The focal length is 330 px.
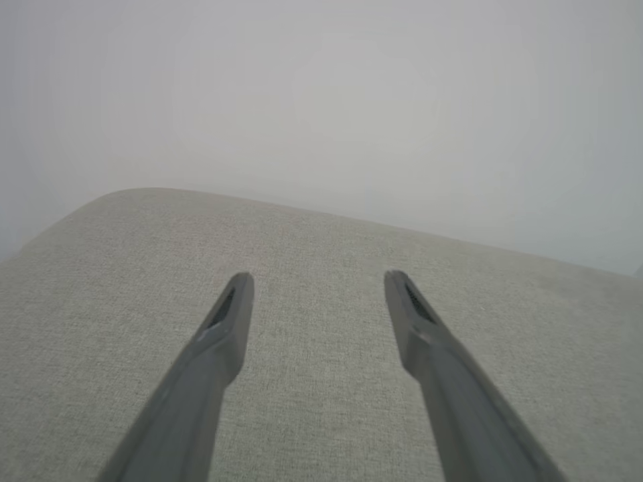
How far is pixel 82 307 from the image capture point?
25.3 cm

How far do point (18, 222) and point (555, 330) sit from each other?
36.57 inches

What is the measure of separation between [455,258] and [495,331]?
12.4 centimetres

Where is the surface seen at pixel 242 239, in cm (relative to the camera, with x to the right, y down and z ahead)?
(-9.0, -0.2, 36.9)

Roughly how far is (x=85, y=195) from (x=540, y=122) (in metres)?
0.852

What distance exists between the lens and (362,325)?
0.912 ft

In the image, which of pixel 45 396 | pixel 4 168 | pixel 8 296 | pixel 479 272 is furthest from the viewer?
pixel 4 168

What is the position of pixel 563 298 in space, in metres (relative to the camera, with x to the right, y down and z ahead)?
(0.272, 0.065, 0.366)

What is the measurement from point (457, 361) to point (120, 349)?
0.780 feet

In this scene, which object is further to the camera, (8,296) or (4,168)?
(4,168)

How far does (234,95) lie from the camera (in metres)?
0.531

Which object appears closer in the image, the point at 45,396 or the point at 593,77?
the point at 45,396

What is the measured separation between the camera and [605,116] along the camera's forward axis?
0.547m

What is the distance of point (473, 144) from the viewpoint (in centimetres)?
57.3

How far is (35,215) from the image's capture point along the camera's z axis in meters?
0.643

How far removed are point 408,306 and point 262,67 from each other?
0.529m

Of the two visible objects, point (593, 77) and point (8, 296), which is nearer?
point (8, 296)

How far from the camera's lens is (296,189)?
615mm

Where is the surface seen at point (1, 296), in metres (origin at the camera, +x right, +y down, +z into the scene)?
(-0.255, 0.044, 0.249)

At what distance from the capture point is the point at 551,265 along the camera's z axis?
434 millimetres

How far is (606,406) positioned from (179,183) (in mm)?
655

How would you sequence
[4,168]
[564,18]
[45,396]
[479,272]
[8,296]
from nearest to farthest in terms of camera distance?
[45,396] < [8,296] < [479,272] < [564,18] < [4,168]

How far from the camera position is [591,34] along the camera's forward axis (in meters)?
0.481
